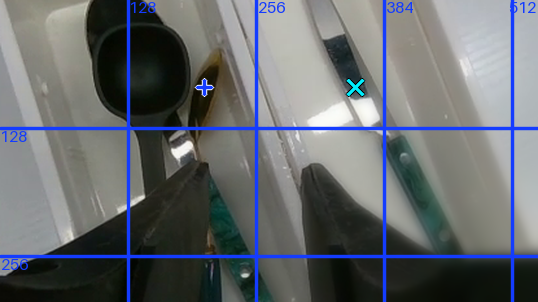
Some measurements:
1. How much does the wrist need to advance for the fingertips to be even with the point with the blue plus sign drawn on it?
8.6cm or so.
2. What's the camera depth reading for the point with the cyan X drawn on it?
Around 28.1cm.
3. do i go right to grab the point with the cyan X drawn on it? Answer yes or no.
yes
